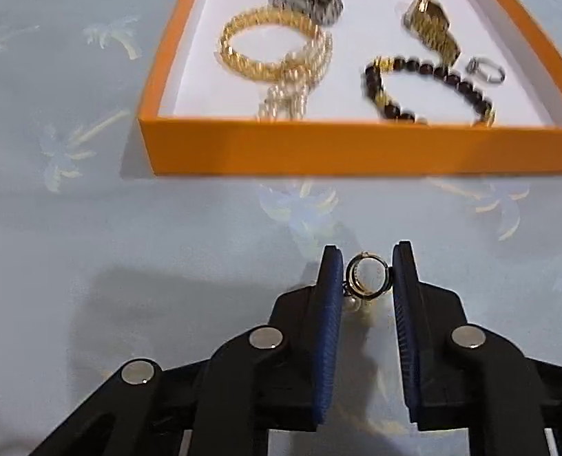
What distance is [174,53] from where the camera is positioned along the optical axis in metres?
0.183

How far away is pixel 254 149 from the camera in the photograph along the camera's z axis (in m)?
0.155

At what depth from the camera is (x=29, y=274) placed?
0.141m

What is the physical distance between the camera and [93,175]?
16.6cm

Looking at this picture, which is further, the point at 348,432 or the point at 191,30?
the point at 191,30

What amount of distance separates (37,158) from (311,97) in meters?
0.135

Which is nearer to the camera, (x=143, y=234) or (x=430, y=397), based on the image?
(x=430, y=397)

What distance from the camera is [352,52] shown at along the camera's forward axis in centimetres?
21.7

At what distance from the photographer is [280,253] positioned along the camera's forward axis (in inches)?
5.95

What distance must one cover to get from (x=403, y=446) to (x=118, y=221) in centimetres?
12.6

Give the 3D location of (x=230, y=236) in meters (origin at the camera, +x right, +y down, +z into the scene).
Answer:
(-0.018, 0.003, 0.154)

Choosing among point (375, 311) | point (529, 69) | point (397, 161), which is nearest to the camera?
point (375, 311)

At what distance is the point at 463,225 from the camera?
15.8 cm

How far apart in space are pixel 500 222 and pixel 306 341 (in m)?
0.116

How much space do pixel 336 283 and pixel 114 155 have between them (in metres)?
0.119

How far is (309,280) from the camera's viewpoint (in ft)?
0.478

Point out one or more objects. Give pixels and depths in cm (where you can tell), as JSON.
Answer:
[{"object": "orange tray", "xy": [366, 151], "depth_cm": 15.6}, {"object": "gold chain bracelet", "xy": [270, 45]}, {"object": "gold hoop earring", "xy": [364, 276]}, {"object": "silver ring", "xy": [487, 70]}, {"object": "black bead bracelet", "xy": [421, 93]}]

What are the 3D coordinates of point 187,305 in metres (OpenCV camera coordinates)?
(-0.032, 0.027, 0.140)
